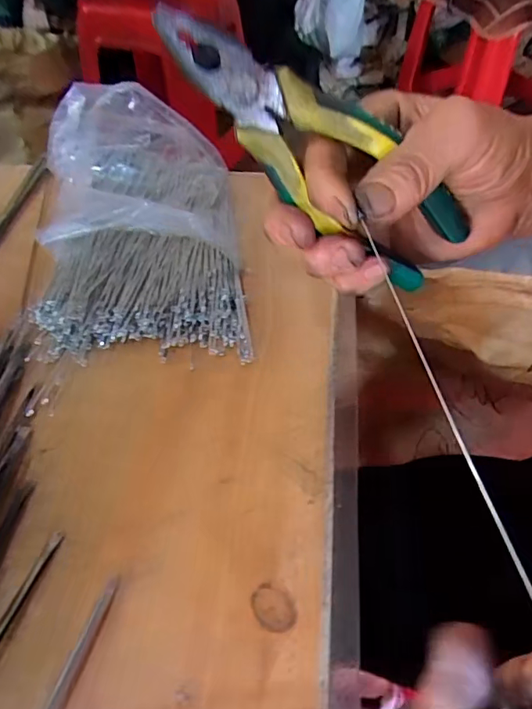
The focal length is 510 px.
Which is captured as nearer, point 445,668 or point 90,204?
point 445,668

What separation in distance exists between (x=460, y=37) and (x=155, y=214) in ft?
6.076

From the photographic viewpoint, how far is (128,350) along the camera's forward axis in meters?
0.313

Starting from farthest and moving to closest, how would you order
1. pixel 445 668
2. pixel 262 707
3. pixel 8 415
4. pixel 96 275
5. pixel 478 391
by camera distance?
pixel 478 391 → pixel 96 275 → pixel 8 415 → pixel 262 707 → pixel 445 668

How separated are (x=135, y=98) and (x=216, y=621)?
0.355 metres

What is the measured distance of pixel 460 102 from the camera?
0.200m

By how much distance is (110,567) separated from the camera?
234 mm

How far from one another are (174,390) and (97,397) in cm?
4.5

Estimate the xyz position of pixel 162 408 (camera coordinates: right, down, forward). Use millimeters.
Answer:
(-58, 31, 287)

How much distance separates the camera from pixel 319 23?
1.790 m

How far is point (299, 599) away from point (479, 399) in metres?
0.365

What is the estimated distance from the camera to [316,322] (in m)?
0.326

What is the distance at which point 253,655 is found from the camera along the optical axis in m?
0.210

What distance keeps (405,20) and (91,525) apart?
7.200 feet

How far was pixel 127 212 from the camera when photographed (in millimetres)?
337

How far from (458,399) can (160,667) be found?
419mm

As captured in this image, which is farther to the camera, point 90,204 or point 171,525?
point 90,204

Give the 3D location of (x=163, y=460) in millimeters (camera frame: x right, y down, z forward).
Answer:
(-54, 56, 268)

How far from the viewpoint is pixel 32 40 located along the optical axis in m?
1.474

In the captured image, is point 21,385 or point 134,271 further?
point 134,271

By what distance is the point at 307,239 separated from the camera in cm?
21.1

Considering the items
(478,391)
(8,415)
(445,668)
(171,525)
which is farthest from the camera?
(478,391)

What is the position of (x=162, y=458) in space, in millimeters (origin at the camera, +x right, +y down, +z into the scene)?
(-55, 55, 268)
